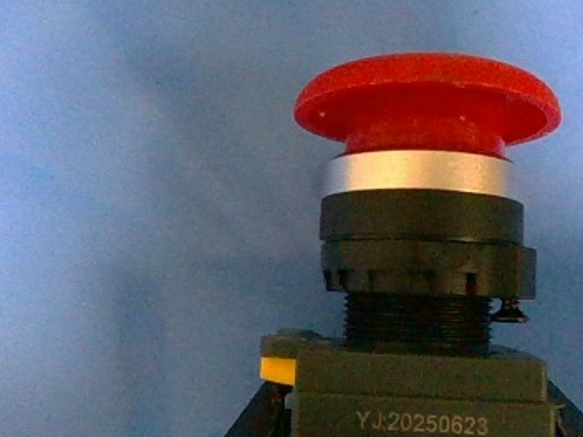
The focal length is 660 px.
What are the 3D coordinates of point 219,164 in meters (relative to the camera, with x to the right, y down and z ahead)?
(-0.013, -0.010, 0.121)

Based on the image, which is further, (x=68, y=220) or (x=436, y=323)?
(x=68, y=220)

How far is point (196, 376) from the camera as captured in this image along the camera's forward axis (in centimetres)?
11.4

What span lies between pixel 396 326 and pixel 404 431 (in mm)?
13

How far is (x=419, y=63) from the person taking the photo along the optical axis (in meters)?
0.08

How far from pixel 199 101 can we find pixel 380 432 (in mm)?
72

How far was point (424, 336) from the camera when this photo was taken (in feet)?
0.26

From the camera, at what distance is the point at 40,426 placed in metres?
0.12

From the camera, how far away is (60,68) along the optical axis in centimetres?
12.7

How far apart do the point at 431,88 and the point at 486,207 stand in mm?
16

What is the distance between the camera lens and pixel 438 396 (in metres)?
0.07

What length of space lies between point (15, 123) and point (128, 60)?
0.078 feet

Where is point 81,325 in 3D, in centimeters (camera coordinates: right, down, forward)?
(-3.7, 1.9, 11.8)

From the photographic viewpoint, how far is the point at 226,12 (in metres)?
0.13

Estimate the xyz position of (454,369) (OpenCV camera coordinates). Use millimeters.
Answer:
(19, 18, 76)

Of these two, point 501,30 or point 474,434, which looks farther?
point 501,30

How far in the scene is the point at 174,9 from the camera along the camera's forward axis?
0.419ft

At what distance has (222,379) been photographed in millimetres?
113

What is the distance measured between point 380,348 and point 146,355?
52mm

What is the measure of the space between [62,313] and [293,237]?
4.3 cm

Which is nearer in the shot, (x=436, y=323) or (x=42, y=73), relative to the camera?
(x=436, y=323)
